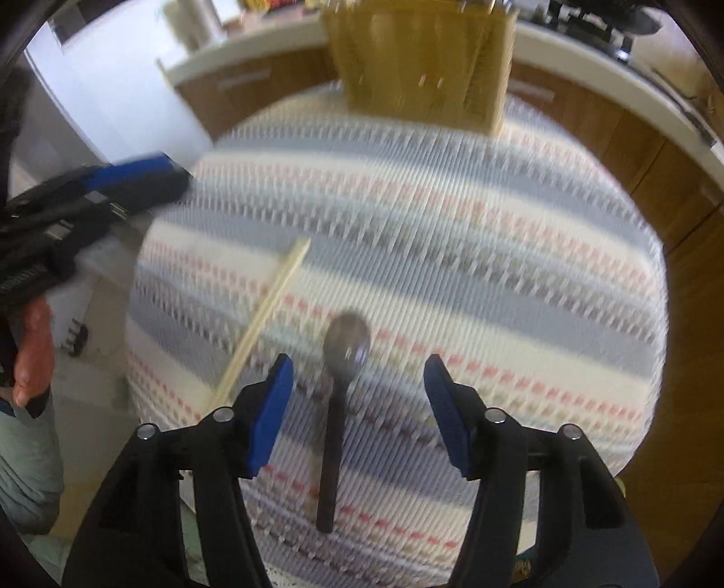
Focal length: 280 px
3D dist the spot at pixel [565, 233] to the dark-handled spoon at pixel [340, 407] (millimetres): 229
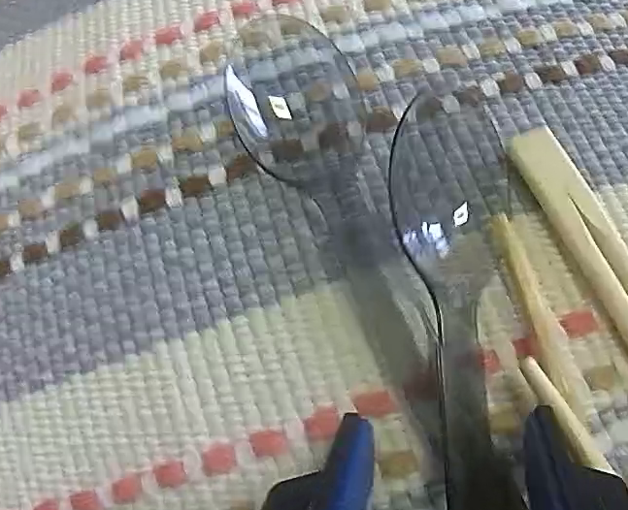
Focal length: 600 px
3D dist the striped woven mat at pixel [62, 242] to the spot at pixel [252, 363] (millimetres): 66
